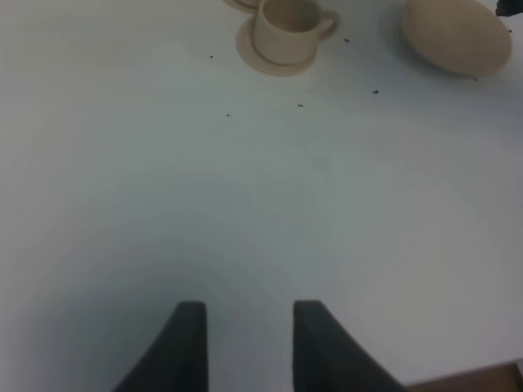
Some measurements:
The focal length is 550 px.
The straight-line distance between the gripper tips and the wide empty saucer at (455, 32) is 44 cm.
